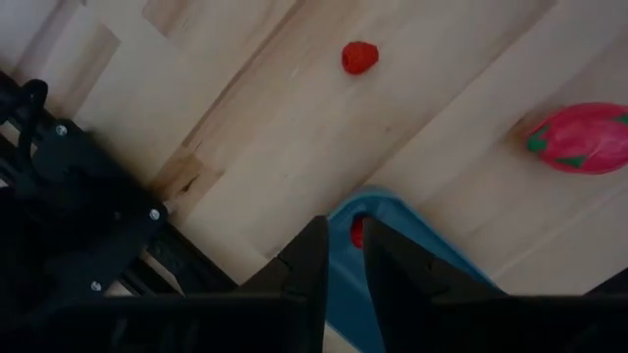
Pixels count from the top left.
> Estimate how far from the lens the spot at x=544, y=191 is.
about 247 mm
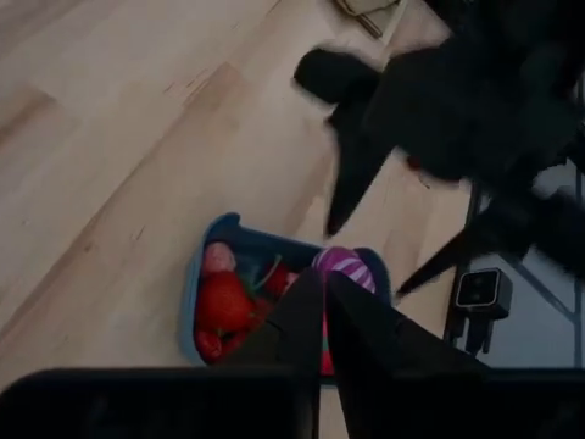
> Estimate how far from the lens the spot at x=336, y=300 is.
about 88 mm
